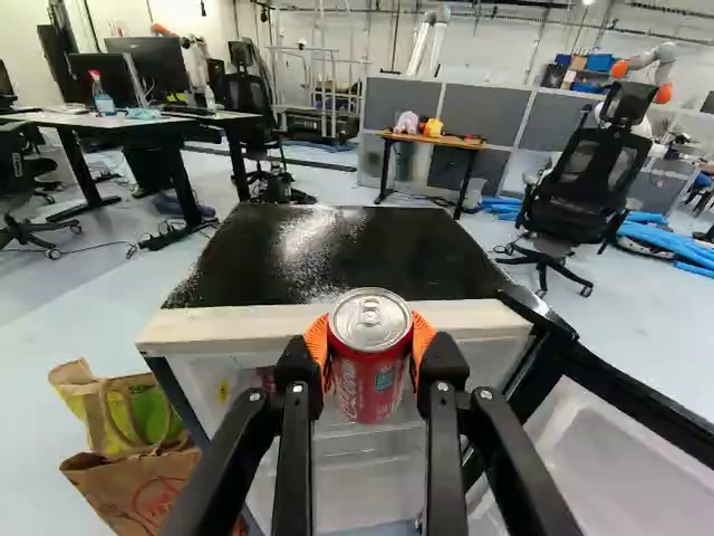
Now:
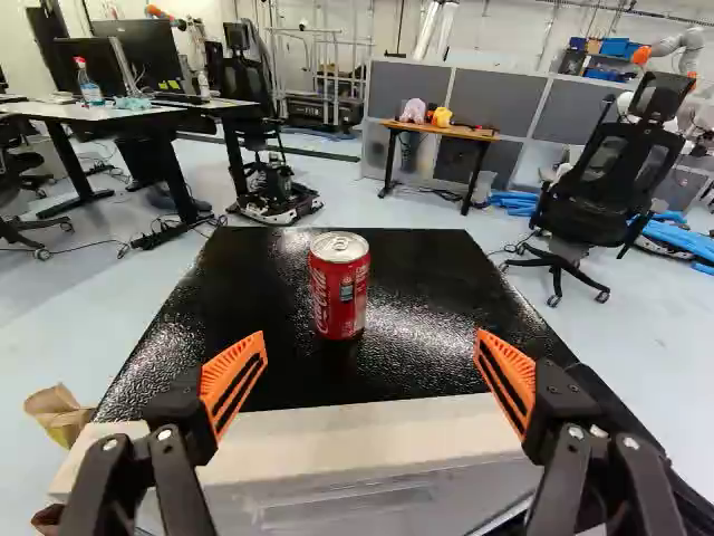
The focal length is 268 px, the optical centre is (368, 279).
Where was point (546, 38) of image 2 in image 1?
[533, 55]
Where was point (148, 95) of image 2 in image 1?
[157, 107]
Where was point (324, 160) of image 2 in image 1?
[322, 170]
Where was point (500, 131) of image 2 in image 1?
[488, 140]
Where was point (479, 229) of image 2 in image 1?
[470, 232]
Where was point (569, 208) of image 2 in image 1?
[550, 208]
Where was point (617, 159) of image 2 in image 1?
[591, 161]
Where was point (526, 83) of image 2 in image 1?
[511, 96]
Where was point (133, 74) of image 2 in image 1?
[143, 87]
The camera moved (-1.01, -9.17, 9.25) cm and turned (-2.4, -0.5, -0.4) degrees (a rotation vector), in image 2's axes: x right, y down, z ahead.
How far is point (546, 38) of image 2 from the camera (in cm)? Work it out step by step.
Same point in image 1: (533, 55)
Lens distortion: too large to triangulate
Depth: about 556.5 cm
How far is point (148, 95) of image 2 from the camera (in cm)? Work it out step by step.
Same point in image 1: (157, 107)
Lens distortion: small
Corrected for the turn = (157, 107) rotated by (2.4, 0.5, 0.4) degrees = (156, 90)
Disparity in x = 156 - 148 = 8 px, too small to triangulate
Depth: about 170.1 cm
